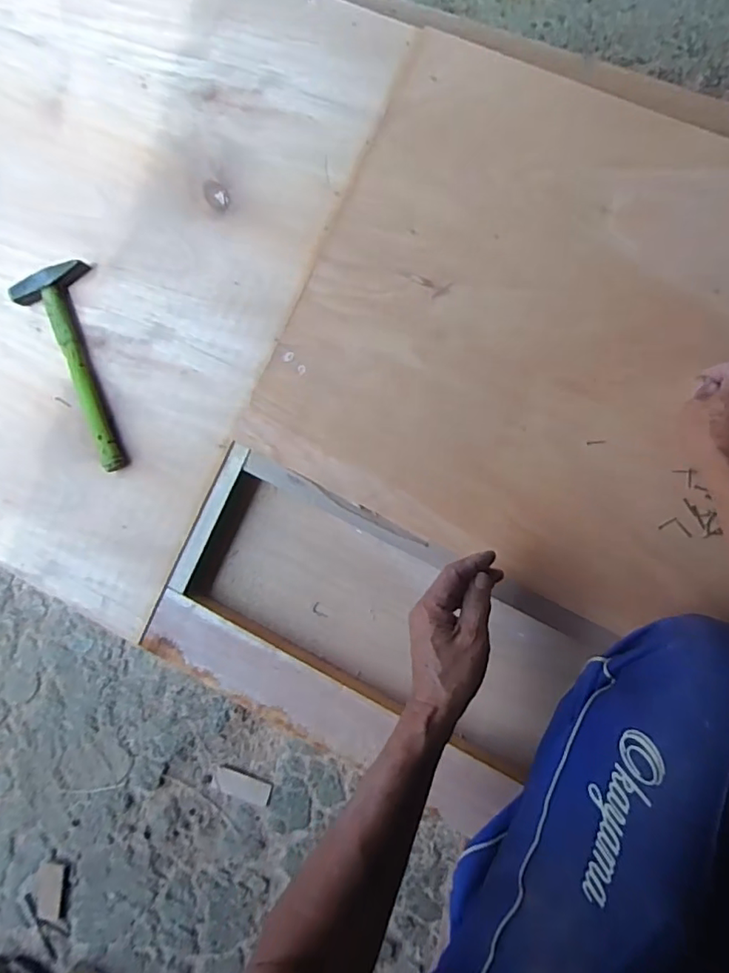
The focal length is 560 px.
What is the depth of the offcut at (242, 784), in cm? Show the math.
Edges: (213, 775), (270, 796)
True size ≈ 8.0 cm
Apparent size = √((270 - 213)² + (796 - 775)²) = 61 px
Distance from the camera = focal length × true size / apparent size = 560 × 8.0 / 61 = 73.4 cm
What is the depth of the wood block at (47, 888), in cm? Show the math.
Edges: (51, 861), (44, 921)
True size ≈ 8.1 cm
Apparent size = √((51 - 44)² + (921 - 861)²) = 60 px
Distance from the camera = focal length × true size / apparent size = 560 × 8.1 / 60 = 75.6 cm
